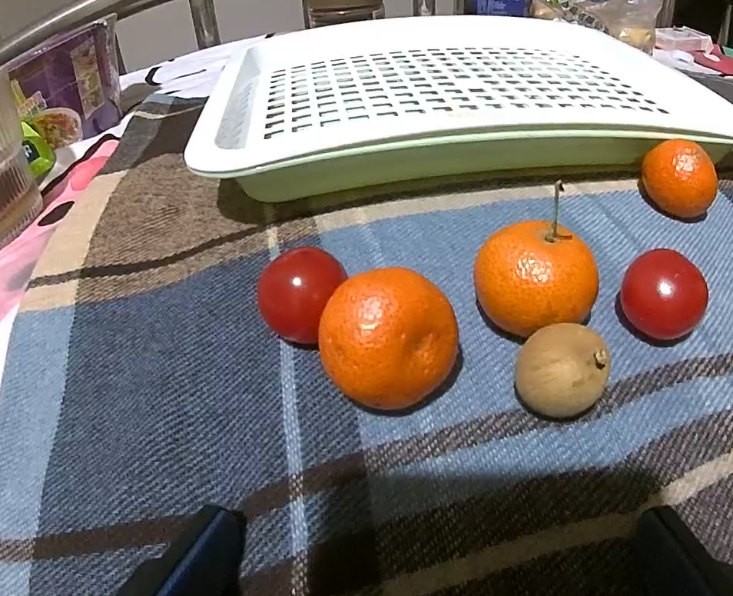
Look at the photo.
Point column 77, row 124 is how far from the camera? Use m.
0.34 metres
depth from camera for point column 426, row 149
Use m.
0.19 metres
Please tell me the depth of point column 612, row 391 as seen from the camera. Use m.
0.12 metres
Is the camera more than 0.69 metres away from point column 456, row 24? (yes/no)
no
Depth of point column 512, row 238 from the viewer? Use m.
0.13 metres
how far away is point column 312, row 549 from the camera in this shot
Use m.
0.10 metres
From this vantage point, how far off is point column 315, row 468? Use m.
0.12 metres
